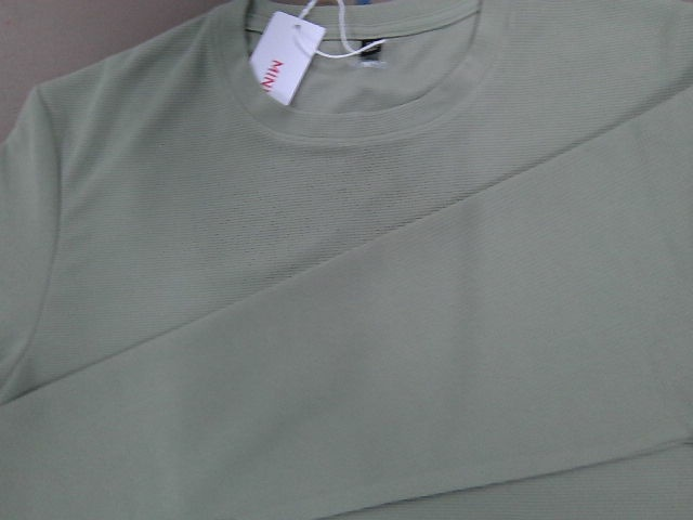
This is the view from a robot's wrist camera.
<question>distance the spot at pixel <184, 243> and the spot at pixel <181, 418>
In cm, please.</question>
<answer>11.6 centimetres</answer>
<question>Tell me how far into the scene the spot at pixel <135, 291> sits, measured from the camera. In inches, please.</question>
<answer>13.5 inches</answer>
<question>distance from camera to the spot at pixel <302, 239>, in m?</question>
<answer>0.331 metres</answer>
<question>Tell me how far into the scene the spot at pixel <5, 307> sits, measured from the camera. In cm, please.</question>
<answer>35.7 centimetres</answer>
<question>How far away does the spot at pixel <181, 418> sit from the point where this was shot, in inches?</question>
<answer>12.9 inches</answer>
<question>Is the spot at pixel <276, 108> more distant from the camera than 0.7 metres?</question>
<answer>no</answer>
